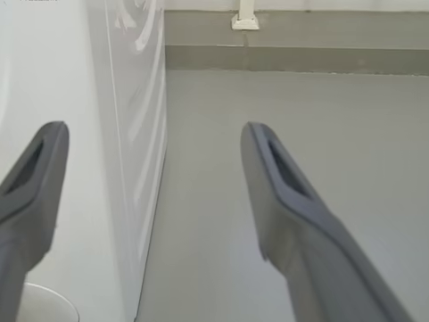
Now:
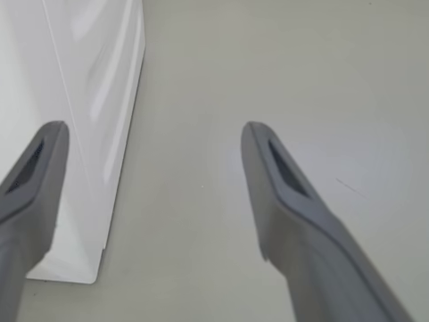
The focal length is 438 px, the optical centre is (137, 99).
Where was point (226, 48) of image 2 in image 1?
[238, 146]
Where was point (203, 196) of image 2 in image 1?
[220, 275]
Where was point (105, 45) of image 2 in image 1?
[145, 144]
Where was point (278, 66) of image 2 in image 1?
hidden
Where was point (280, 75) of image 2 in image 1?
hidden
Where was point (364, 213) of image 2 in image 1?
hidden
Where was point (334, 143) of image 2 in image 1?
hidden
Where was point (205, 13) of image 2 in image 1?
[219, 115]
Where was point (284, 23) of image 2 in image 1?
[288, 126]
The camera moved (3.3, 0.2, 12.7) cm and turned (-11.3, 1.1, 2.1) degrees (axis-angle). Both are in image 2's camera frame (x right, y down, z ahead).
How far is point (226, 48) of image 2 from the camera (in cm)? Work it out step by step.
Match in image 1: (238, 146)
Lens distortion: small
Without the rotation = (238, 146) rotated by (11.3, -1.1, -2.1) degrees = (229, 56)
Parallax in y = 56 - 48 = 8 px, too small to triangulate
Depth by eye ≈ 77.4 cm
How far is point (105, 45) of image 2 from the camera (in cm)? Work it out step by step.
Match in image 1: (145, 144)
Lens distortion: small
Without the rotation = (145, 144) rotated by (11.3, -1.1, -2.1) degrees = (137, 57)
Parallax in x = 137 - 105 = 32 px
Pixels from centre = 137 - 137 = 0 px
Depth = (focal length · move right - pixels from centre · move ahead) / parallax = (438 · 3.3 - 0 · 12.7) / 32 = (1445.4 - 0) / 32 = 1445.4 / 32 = 45.2 cm
